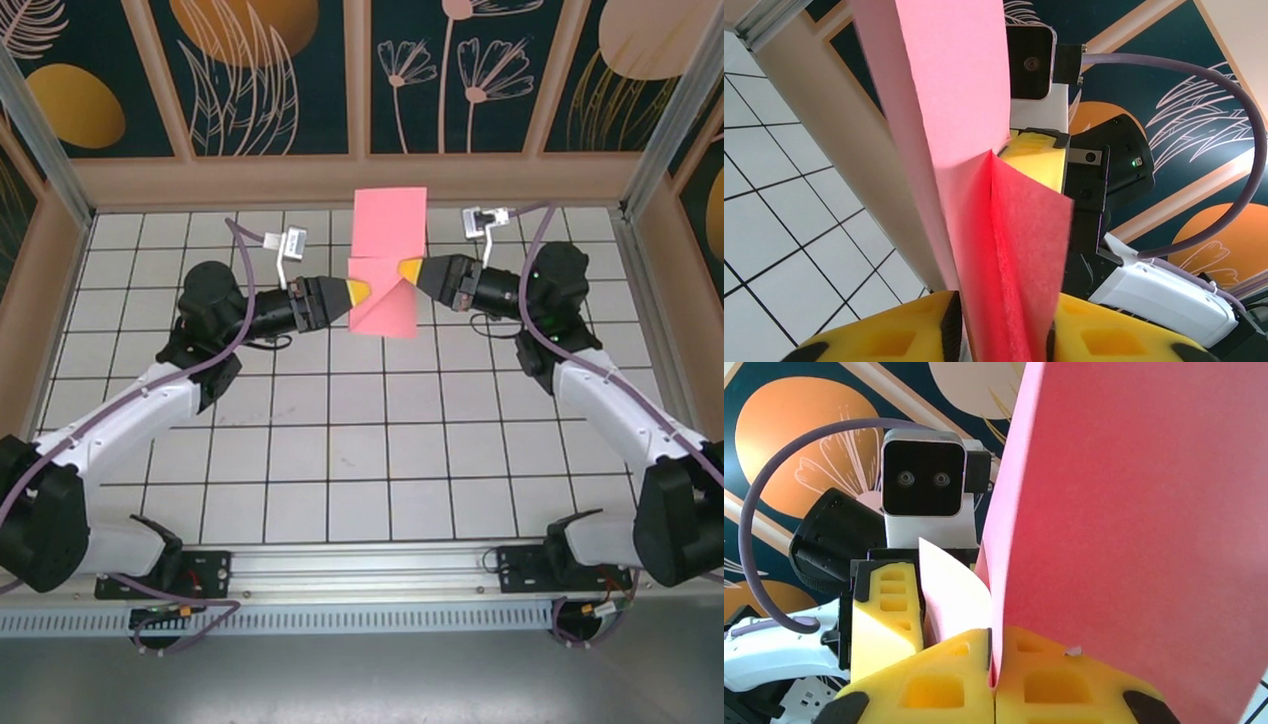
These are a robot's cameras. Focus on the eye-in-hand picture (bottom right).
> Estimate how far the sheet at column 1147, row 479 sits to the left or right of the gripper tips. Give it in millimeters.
Right: 53 millimeters
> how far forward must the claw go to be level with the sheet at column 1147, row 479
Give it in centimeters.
5.7 centimeters
